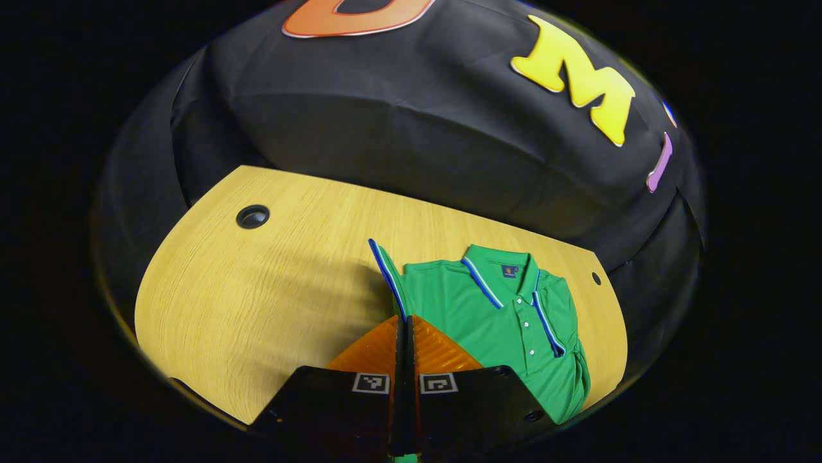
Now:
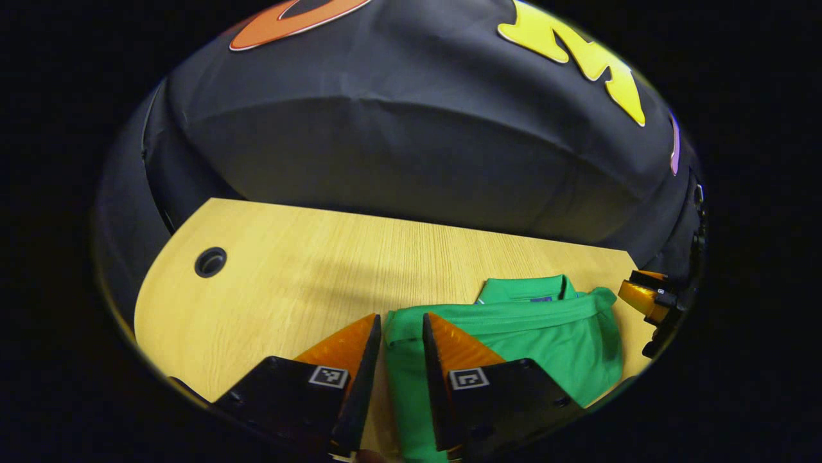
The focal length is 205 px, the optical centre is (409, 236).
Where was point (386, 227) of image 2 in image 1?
[398, 202]
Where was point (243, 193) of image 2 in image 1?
[276, 163]
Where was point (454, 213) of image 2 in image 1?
[449, 197]
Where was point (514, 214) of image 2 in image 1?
[494, 203]
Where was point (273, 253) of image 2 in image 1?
[312, 212]
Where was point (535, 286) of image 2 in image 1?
[505, 256]
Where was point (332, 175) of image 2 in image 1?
[362, 158]
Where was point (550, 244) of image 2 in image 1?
[521, 231]
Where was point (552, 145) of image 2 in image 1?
[530, 155]
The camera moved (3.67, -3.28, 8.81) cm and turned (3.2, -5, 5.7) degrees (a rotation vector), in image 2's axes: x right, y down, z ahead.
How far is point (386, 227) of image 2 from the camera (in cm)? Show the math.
In image 1: (398, 202)
Lens distortion: small
With the camera's turn undone = (398, 202) rotated by (-3.2, 5, -5.7) degrees = (413, 214)
Parallax in x = 413 - 386 = 27 px
Pixels from centre = 413 - 409 = 4 px
Depth = (focal length * move right - pixels from centre * move ahead) / parallax = (205 * 3.67 - 4 * 8.81) / 27 = (752.35 - 35.24) / 27 = 717.11 / 27 = 26.6 cm
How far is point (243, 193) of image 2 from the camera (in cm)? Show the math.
In image 1: (276, 163)
Lens distortion: too large to triangulate
Estimated depth ≈ 25.4 cm
